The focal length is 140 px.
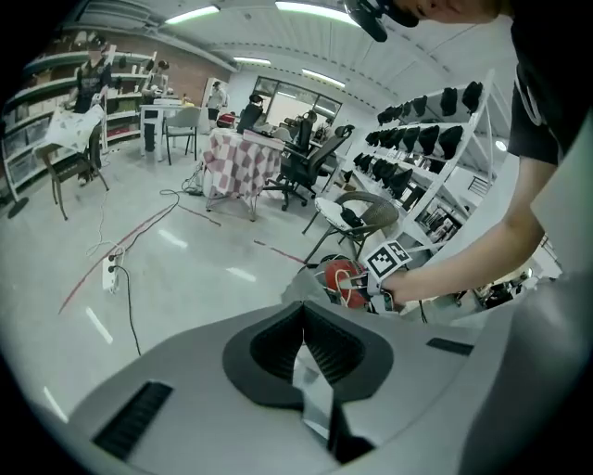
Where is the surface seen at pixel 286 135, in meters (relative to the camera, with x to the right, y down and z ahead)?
(-0.227, -2.155, 2.670)

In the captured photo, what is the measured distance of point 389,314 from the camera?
0.262 m

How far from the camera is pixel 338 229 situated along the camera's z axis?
895 mm

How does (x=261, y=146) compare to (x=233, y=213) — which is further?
(x=233, y=213)

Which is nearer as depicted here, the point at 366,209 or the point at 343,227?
the point at 343,227

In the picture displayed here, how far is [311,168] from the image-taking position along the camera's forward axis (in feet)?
4.729

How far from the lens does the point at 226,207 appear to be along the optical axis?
4.009 ft

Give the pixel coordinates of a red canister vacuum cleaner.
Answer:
(339, 279)

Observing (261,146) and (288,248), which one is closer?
(261,146)

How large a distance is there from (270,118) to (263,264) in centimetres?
562.4

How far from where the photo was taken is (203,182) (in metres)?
1.060

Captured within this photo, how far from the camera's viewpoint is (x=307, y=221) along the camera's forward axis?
5.231 feet

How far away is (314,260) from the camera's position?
1.177 m

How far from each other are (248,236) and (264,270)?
13.02 inches

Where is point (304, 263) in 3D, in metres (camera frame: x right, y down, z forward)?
(0.057, 0.229, 1.096)

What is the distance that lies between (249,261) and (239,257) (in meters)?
0.074

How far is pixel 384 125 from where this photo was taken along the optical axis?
169.4cm

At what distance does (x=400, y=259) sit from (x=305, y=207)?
5.397 feet
